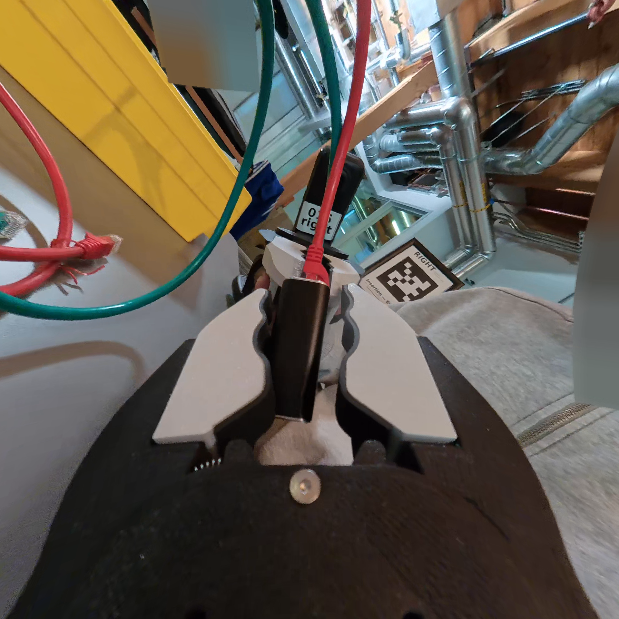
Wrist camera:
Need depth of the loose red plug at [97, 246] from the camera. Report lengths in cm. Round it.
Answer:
Approximately 16 centimetres.
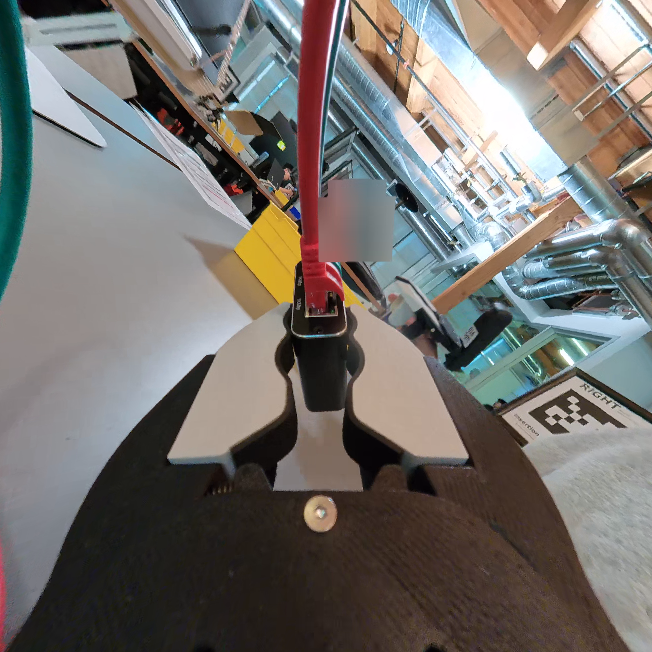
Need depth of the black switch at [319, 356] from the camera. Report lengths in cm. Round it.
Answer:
Approximately 11 centimetres.
